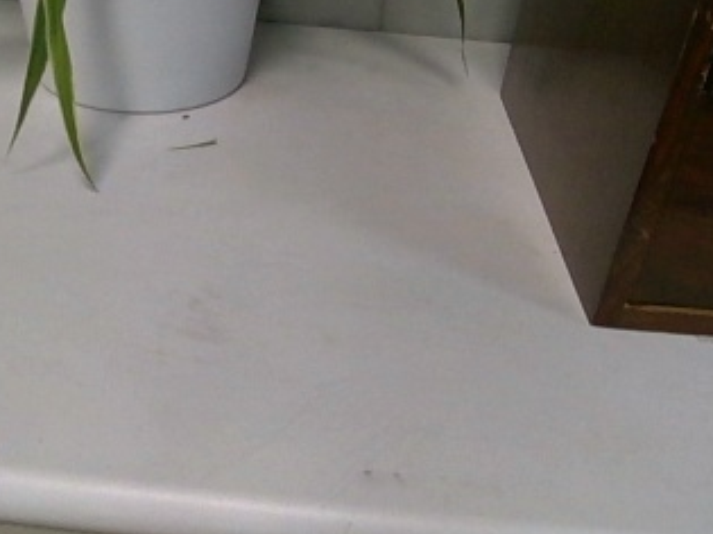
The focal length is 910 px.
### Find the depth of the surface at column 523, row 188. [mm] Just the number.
533

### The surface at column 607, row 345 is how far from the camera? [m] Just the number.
0.413

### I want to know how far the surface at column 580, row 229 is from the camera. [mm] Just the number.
446

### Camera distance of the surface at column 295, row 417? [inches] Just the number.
13.9

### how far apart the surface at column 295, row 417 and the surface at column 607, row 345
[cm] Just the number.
14.9

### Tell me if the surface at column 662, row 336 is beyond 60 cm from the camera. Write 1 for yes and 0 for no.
0

